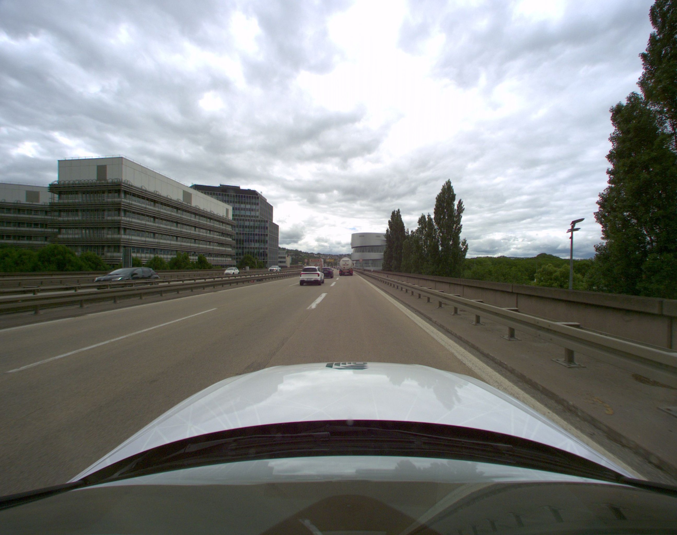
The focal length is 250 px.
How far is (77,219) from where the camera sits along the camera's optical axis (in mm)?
61244

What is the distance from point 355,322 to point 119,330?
5998 millimetres

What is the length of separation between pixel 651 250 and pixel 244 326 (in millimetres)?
17023

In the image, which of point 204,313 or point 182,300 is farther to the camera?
point 182,300

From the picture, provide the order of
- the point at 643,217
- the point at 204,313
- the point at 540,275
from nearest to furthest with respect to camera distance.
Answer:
the point at 204,313
the point at 643,217
the point at 540,275

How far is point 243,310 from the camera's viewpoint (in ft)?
30.5

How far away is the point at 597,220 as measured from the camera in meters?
14.1

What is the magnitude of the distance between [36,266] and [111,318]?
34.5 m

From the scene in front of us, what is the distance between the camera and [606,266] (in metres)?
12.6

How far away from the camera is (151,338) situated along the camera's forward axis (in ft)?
18.1

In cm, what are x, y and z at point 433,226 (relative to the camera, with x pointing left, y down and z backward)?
(-1457, -626, -4091)

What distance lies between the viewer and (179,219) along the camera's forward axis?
257 ft

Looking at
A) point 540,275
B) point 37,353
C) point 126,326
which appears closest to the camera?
point 37,353

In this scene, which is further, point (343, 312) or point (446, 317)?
point (343, 312)

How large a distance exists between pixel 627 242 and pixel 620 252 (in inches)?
20.7

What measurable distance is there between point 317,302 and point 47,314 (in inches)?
352

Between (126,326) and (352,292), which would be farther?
(352,292)

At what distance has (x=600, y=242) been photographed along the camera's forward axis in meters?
13.1

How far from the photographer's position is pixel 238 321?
7254 mm

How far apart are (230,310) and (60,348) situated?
4420mm

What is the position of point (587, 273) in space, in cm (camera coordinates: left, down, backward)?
(-1365, 42, -1418)

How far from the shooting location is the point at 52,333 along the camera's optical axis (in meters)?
6.10

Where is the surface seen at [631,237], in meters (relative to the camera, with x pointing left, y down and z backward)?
(-13.27, -1.30, -11.66)
